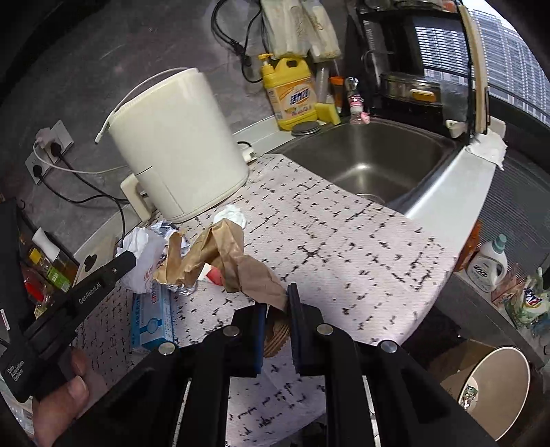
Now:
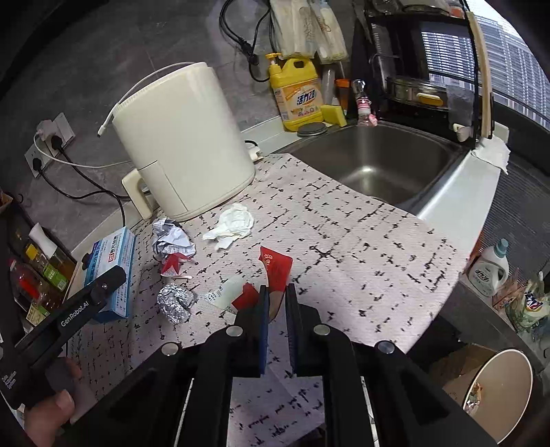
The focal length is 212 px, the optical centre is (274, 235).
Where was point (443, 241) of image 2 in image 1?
[431, 240]
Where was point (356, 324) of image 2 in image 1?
[339, 321]
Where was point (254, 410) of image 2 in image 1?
[243, 402]
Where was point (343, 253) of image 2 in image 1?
[329, 252]
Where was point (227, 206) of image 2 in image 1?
[221, 208]
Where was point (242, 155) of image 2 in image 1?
[235, 157]
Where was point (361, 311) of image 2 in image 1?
[345, 309]
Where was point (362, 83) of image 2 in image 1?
[355, 80]
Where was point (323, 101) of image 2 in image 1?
[317, 99]
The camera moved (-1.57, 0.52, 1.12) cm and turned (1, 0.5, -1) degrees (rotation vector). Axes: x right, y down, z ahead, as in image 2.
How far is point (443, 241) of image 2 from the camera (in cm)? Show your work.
Match in image 1: (431, 240)
Lens distortion: too large to triangulate
Depth ≈ 19.0 cm
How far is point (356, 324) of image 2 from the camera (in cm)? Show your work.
Match in image 1: (339, 321)
Lens distortion: too large to triangulate
Depth ≈ 17.2 cm
